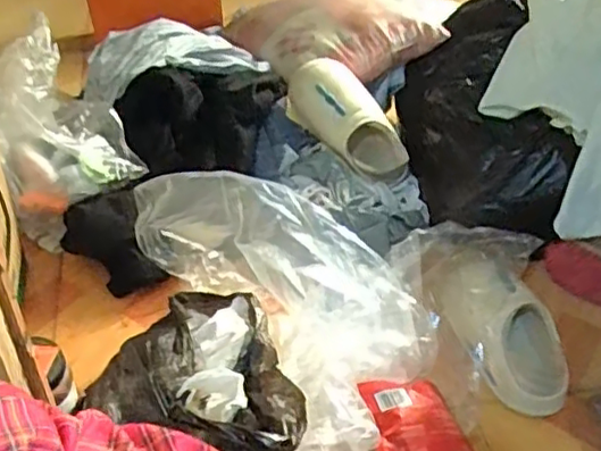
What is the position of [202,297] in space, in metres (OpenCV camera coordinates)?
(-0.154, 0.112, 1.089)

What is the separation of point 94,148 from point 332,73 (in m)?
0.409

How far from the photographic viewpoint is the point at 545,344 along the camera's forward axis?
1006mm

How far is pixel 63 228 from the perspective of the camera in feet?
3.932

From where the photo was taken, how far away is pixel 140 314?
111.3cm

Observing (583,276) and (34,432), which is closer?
(34,432)

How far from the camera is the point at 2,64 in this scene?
1.007 metres

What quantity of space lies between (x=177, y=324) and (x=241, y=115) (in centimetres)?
38.7

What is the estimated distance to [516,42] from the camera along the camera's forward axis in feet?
3.885

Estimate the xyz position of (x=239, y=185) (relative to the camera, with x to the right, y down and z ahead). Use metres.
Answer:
(-0.085, -0.054, 0.970)

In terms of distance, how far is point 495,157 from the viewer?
1155mm

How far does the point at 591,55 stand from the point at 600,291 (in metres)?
0.369

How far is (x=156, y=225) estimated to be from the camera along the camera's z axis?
100.9cm

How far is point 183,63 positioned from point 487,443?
0.820m

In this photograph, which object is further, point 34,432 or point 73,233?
point 73,233

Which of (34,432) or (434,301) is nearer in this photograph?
(34,432)

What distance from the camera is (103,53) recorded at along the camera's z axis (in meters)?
1.192

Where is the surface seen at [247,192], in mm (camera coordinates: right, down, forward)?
(-77, -46, 998)

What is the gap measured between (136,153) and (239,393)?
19.98 inches

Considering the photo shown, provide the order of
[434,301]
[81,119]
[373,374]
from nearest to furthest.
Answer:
[373,374] → [434,301] → [81,119]

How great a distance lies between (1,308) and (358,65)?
827 millimetres

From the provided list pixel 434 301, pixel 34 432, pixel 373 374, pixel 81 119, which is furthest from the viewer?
pixel 81 119

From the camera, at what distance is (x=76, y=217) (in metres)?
1.168
